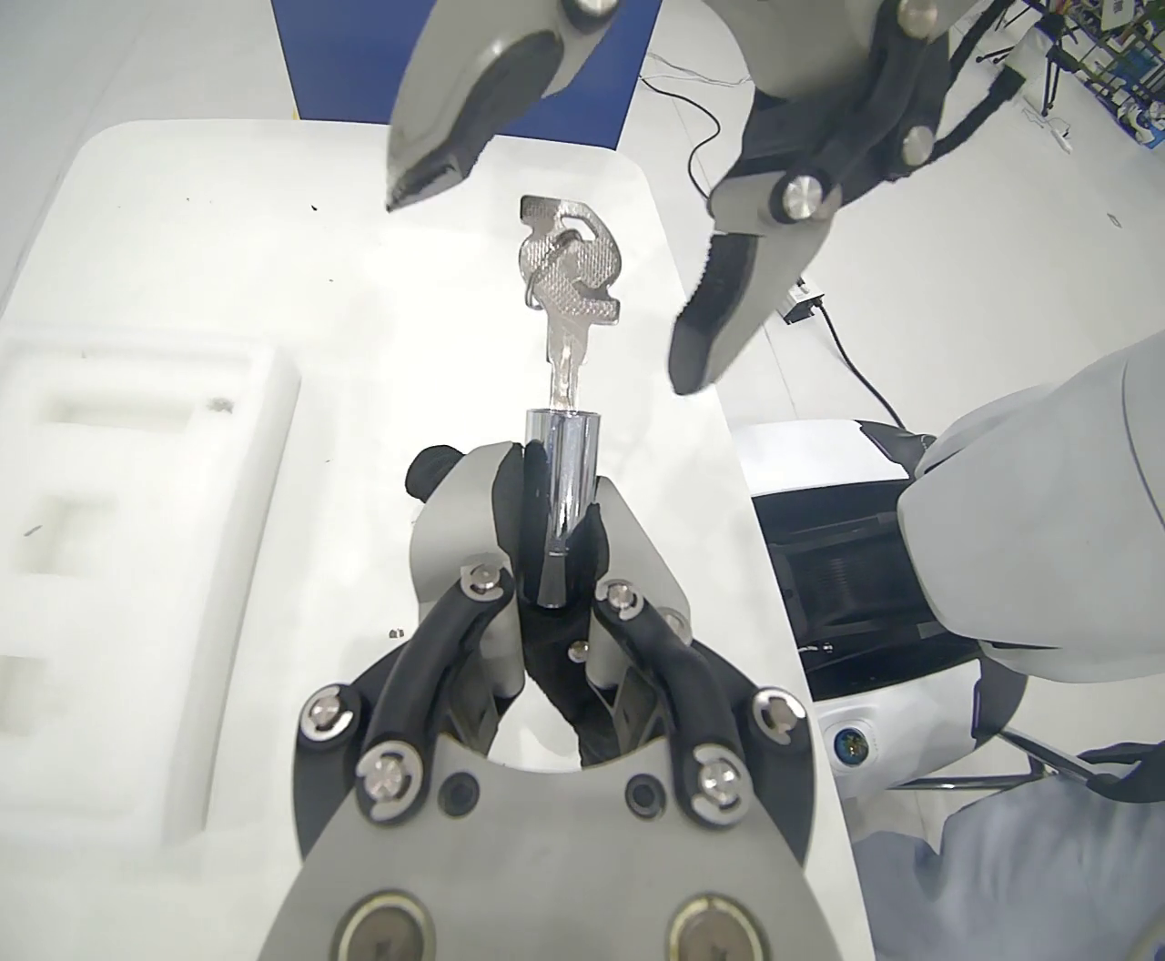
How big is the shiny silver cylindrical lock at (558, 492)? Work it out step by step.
Actual size ≈ 5.0 cm
Opposite edges: (553, 607), (563, 409)
Size in the image = √((563 - 553)² + (607 - 409)²) = 198 px
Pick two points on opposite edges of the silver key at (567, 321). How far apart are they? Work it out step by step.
Actual size ≈ 5.0 cm
Opposite edges: (564, 409), (572, 201)
Size in the image = √((572 - 564)² + (409 - 201)²) = 208 px
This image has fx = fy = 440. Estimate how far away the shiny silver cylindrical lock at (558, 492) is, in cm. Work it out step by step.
Distance from the camera = focal length × actual size / size in the image = 440 × 5.0 / 198 = 11.1 cm
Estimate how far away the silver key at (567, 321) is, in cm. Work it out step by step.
Distance from the camera = focal length × actual size / size in the image = 440 × 5.0 / 208 = 10.6 cm
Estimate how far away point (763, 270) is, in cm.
9.5
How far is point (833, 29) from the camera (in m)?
0.069
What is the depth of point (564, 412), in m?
0.109
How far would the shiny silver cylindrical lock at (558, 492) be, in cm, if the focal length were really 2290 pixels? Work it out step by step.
Distance from the camera = focal length × actual size / size in the image = 2290 × 5.0 / 198 = 57.8 cm
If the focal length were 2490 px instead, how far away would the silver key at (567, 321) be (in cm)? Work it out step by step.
Distance from the camera = focal length × actual size / size in the image = 2490 × 5.0 / 208 = 59.9 cm
